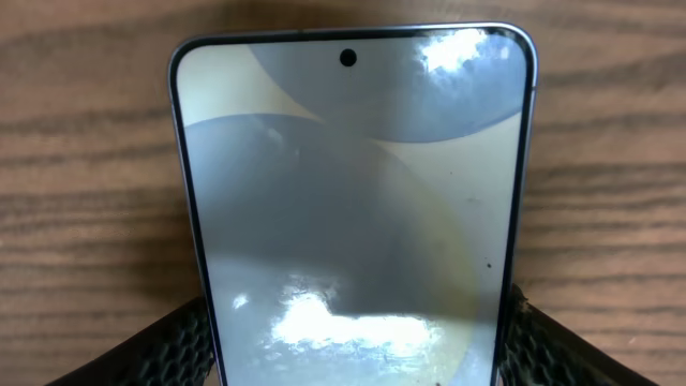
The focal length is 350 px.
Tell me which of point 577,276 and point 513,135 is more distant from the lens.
point 577,276
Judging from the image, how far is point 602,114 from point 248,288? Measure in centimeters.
9.6 cm
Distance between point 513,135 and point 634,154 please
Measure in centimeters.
3.8 cm
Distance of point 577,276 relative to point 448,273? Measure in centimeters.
4.1 cm
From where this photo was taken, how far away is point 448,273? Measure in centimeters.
8.3 cm
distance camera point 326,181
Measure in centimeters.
7.7 cm
